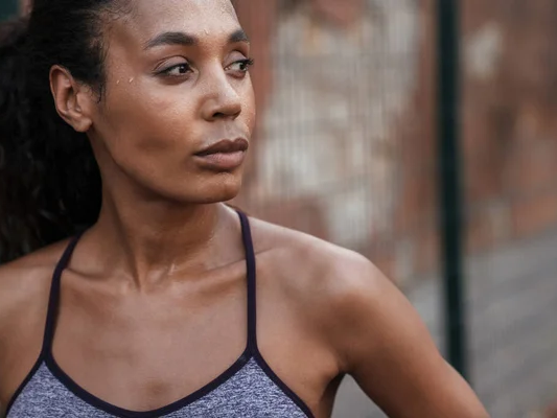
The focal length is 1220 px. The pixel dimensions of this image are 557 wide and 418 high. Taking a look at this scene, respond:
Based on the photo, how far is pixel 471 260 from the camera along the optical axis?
6.82 metres

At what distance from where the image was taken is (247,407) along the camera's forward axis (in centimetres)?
233

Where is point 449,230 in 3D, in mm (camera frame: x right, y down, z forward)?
(678, 85, 4818)

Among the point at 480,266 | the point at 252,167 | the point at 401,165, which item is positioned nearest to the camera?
the point at 252,167

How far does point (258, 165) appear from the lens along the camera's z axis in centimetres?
402

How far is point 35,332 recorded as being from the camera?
2508 millimetres

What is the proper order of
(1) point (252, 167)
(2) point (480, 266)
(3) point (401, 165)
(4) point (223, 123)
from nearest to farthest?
(4) point (223, 123) → (1) point (252, 167) → (3) point (401, 165) → (2) point (480, 266)

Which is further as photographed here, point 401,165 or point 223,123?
point 401,165

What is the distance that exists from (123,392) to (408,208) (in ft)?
8.33

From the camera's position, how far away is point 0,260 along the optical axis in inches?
115

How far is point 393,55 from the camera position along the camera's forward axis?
4652mm

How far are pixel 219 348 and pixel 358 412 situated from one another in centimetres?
233

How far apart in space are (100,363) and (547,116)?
5725mm

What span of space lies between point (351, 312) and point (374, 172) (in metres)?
2.25

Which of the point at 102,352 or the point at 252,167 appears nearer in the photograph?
the point at 102,352

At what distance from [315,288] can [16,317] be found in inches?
25.2

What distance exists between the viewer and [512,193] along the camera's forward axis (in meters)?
6.49

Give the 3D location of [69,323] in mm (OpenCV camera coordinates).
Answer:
(-430, 236, 2503)

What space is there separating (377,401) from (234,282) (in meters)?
0.40

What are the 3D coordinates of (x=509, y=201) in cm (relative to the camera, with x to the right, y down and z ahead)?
(124, -4, 657)

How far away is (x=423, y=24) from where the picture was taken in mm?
4746

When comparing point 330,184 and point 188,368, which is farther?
point 330,184

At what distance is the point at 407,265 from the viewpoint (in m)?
4.93
